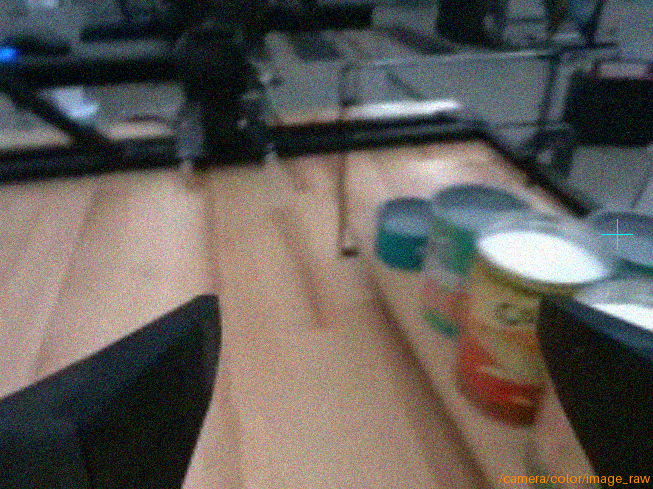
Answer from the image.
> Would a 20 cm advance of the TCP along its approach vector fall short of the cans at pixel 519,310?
no
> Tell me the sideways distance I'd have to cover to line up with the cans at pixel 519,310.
7.7 cm right
